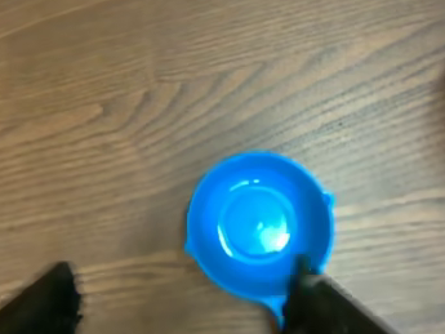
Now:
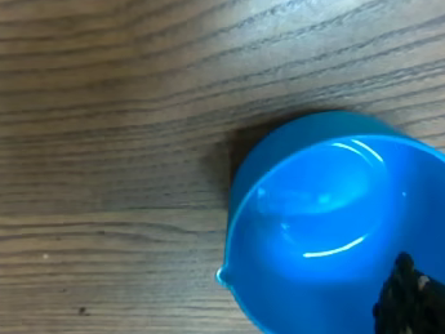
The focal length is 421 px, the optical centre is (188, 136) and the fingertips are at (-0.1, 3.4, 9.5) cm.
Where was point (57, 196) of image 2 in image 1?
[97, 251]
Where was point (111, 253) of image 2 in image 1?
[130, 290]
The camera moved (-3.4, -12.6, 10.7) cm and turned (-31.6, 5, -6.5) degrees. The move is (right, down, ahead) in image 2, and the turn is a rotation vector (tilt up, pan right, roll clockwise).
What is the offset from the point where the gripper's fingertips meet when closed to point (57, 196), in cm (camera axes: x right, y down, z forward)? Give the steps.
In image 1: (97, 251)
Lens distortion: small
Without the rotation = (97, 251) rotated by (31.6, -5, 6.5) degrees = (56, -1)
Parallax in y = -1 − 196 = -197 px
Pixels from centre = -1 − 136 = -137 px
Depth = (focal length × move down − pixels from centre × move ahead) / parallax = (421 × (-12.6) − (-137) × 10.7) / (-197) = (-5304.6 − (-1465.9)) / (-197) = -3838.7 / (-197) = 19.5 cm
Right of the camera = (x − centre x) × depth / focal length = (57 − 188) × 19.5 / 421 = -6.1 cm
Down from the camera = (y − centre y) × depth / focal length = (196 − 136) × 19.5 / 421 = 2.8 cm
Offset = (right, down, depth) − fingertips = (-6.1, 2.8, 19.5) − (-0.1, 3.4, 9.5) = (-6.0, -0.6, 10.0) cm
Is that point where the fingertips would close? no
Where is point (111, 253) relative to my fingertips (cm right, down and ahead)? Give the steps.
In image 1: (130, 290)
Lens distortion: small
Without the rotation = (130, 290) rotated by (31.6, -5, 6.5) degrees = (91, 42)
Parallax in y = 42 − 253 = -211 px
Pixels from centre = 42 − 136 = -94 px
Depth = (focal length × move down − pixels from centre × move ahead) / parallax = (421 × (-12.6) − (-94) × 10.7) / (-211) = (-5304.6 − (-1005.8)) / (-211) = -4298.8 / (-211) = 20.4 cm
Right of the camera = (x − centre x) × depth / focal length = (111 − 188) × 20.4 / 421 = -3.7 cm
Down from the camera = (y − centre y) × depth / focal length = (253 − 136) × 20.4 / 421 = 5.7 cm
Offset = (right, down, depth) − fingertips = (-3.7, 5.7, 20.4) − (-0.1, 3.4, 9.5) = (-3.6, 2.3, 10.9) cm
Is that point where the fingertips would close? no
